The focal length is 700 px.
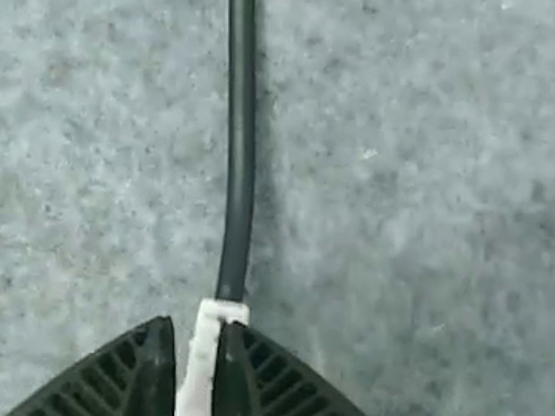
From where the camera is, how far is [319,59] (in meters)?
0.146

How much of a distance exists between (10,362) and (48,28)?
0.241ft

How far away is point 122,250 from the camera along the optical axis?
14.6 centimetres

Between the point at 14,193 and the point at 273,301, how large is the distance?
0.061 meters

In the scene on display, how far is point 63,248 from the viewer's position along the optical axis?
14.7cm

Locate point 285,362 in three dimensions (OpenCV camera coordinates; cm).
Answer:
(0.1, 2.5, 11.4)

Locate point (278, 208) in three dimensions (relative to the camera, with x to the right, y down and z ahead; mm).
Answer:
(0, 0, 144)

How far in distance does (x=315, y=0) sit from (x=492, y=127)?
4.4cm

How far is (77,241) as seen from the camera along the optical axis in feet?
0.481

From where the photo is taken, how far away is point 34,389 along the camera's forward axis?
0.478ft

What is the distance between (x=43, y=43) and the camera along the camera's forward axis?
0.150 metres

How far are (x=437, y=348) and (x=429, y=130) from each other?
43mm

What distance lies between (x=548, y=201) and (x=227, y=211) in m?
0.062

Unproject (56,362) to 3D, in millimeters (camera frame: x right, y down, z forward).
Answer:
(-47, 33, 145)

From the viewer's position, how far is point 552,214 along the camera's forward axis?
0.141m

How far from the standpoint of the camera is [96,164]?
14.7cm

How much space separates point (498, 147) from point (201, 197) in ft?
0.197

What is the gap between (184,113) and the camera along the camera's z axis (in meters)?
0.147
